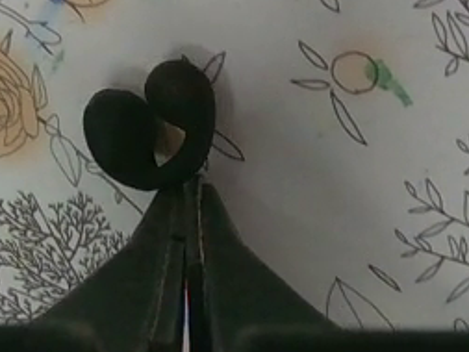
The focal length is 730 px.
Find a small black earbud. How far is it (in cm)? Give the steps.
Pixel: (123, 121)
Edges: (93, 158), (213, 104)
Size in the image = sqrt((213 - 93)^2 + (158 - 104)^2) = 132 px
Real size: about 2.7 cm
Depth = focal length * real size / size in the image = 730 * 2.7 / 132 = 14.9 cm
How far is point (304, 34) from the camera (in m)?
0.134
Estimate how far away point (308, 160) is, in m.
0.142
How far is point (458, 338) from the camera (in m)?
0.033
